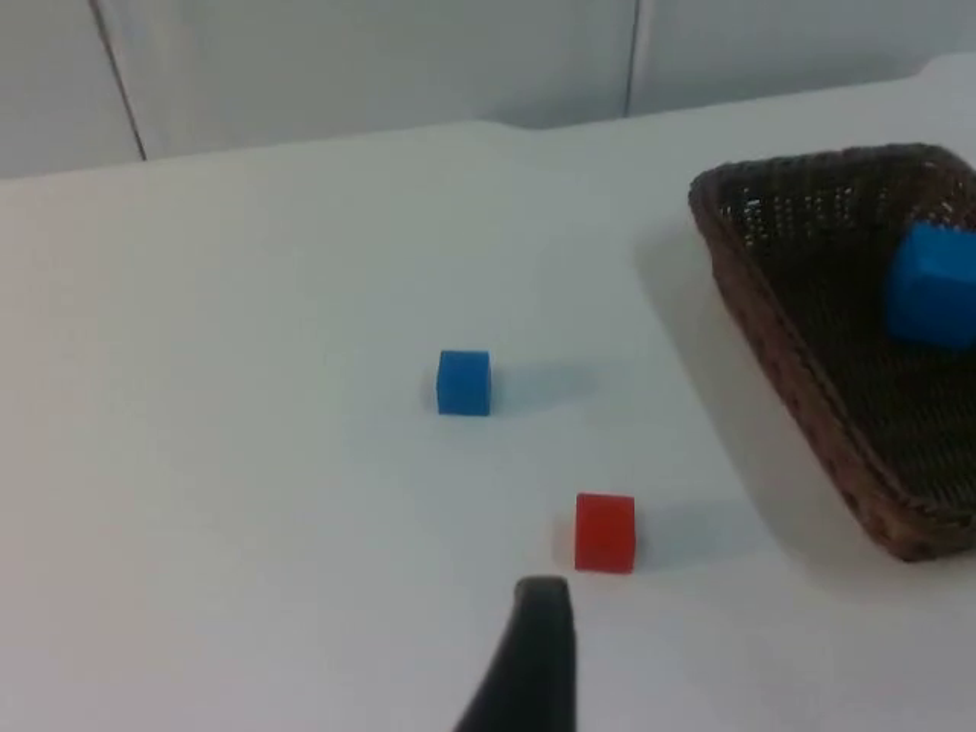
In this photo, with respect to the small blue cube at (465, 369), does the large blue block at (934, 267) appear left or right?
A: left B: right
B
I need the red block at (604, 517) at the large blue block at (934, 267). Do I move it left or right in the picture?
A: right B: left
A
Tell me whether the brown wicker basket at (804, 232) needs to go down or up in the image to reach the red block at (604, 517).
A: down B: up
A
Could you work out how the small blue cube at (465, 369) must move to reach the brown wicker basket at (804, 232), in terms of the camera's left/right, up/down and forward/back?
A: right 9 inches, up 4 inches and forward 4 inches B: left 9 inches, up 4 inches and forward 4 inches C: right 9 inches, down 4 inches and forward 4 inches D: left 9 inches, down 4 inches and forward 4 inches
A
Is the measured width of the red block at (604, 517) above 0.5 inches?
A: No B: Yes
B
To reach the red block at (604, 517), which vertical direction in the picture must the large blue block at (934, 267) travel?
A: up B: down
B
